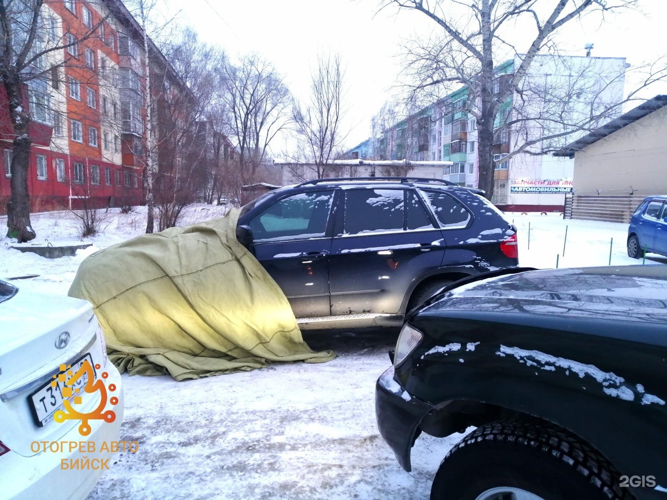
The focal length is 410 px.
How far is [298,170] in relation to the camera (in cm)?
2577

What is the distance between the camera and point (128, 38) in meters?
14.3

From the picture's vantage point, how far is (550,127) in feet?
53.4

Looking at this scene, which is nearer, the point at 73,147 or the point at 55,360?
the point at 55,360

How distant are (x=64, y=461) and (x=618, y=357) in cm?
213

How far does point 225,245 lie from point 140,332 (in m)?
1.18

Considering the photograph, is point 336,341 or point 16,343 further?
point 336,341

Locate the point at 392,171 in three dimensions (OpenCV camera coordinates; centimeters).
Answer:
(392, -517, 2705)

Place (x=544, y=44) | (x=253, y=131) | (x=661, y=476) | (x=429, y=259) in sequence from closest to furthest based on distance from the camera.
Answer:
(x=661, y=476), (x=429, y=259), (x=544, y=44), (x=253, y=131)

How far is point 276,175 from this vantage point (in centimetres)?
4556

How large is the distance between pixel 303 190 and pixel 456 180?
45.7 meters

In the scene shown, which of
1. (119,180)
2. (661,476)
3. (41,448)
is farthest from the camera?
(119,180)

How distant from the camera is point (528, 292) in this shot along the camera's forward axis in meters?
2.01

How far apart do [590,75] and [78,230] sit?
19271mm

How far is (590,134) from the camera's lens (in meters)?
17.4

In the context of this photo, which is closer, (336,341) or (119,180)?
(336,341)

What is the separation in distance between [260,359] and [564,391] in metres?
3.16

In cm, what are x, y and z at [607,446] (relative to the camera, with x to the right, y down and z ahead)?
(87, 63, 130)

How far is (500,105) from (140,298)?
48.8ft

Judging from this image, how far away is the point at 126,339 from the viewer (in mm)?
3990

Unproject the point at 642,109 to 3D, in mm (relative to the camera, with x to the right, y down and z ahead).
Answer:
(15454, -7027, 20391)

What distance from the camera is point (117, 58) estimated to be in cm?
1669

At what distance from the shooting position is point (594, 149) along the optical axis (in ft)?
84.9
